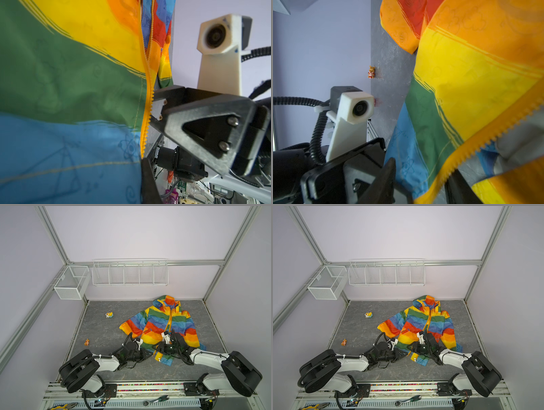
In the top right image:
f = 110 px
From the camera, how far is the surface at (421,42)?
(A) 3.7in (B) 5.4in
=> B
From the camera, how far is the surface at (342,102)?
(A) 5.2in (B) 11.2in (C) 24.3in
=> A
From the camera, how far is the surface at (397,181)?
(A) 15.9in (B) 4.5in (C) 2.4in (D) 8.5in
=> B
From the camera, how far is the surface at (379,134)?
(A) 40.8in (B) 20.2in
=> B
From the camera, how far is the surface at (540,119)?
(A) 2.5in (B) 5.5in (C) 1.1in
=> A
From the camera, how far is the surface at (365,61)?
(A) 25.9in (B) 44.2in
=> A
